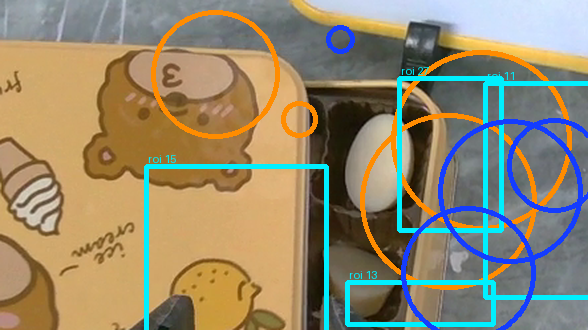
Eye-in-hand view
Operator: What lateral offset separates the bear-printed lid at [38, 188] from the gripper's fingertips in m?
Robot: 0.082 left
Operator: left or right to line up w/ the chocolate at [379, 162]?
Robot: right
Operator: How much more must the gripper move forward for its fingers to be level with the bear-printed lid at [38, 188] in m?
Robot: 0.065
